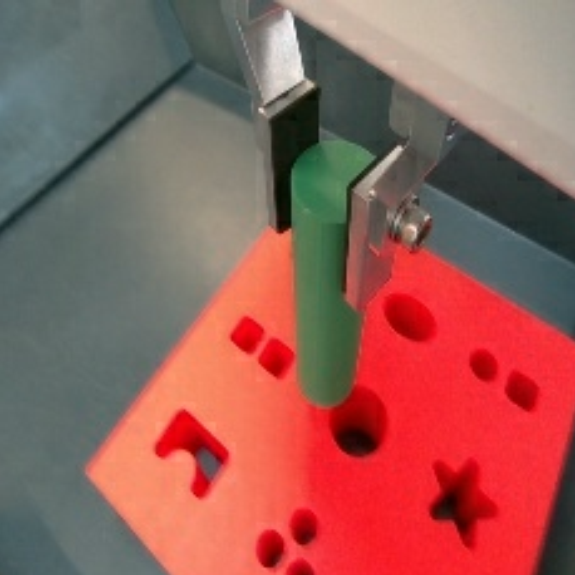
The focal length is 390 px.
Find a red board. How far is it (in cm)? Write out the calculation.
Location: (420, 505)
Opposite edges: (138, 398), (551, 505)
Size in pixels = sqrt((551 - 138)**2 + (505 - 398)**2) = 427 px
Real size ~ 25.0 cm
Depth = focal length * real size / size in pixels = 390 * 25.0 / 427 = 22.8 cm
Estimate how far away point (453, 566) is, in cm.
20.4
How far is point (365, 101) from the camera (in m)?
0.390
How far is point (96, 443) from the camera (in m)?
0.293
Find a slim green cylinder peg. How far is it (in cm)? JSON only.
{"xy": [327, 332], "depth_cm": 16.8}
